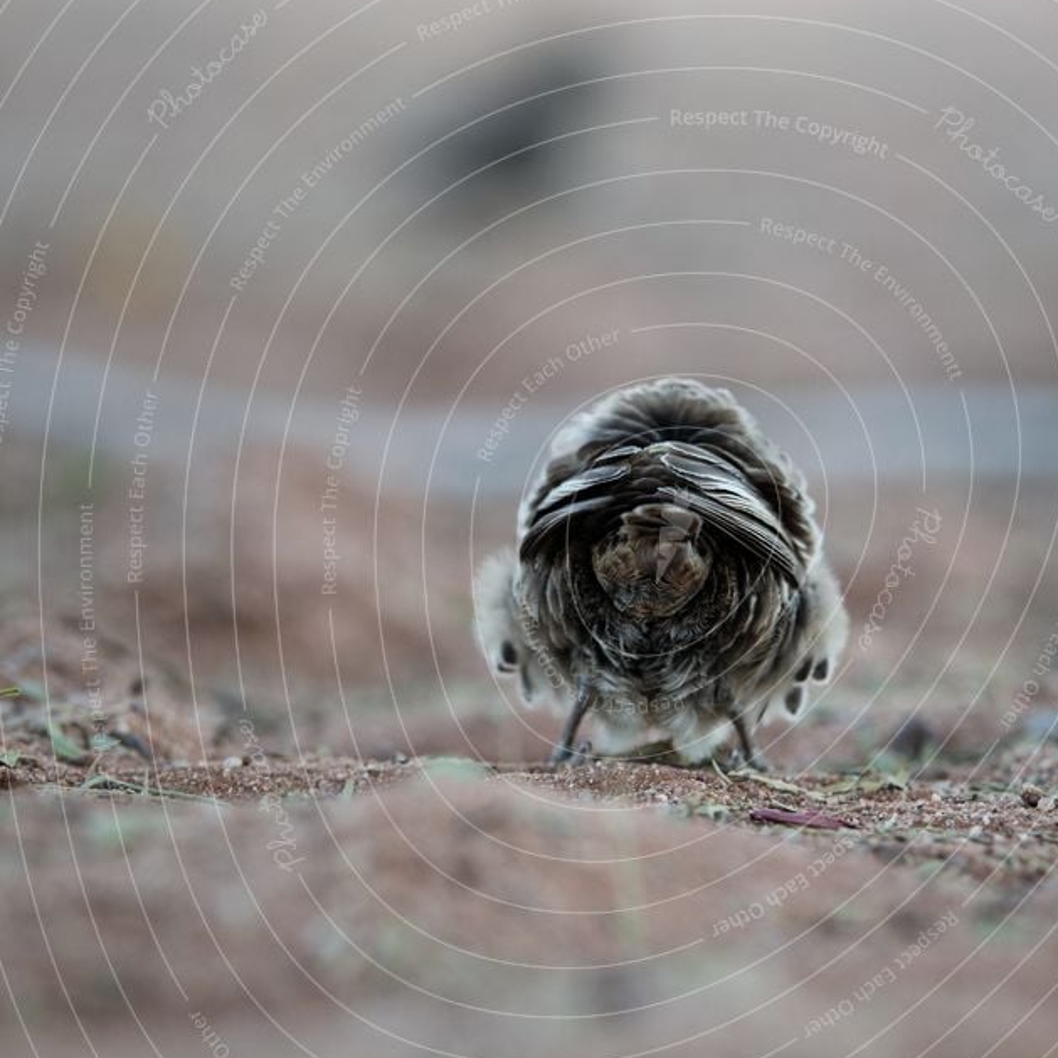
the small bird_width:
8.9 cm.
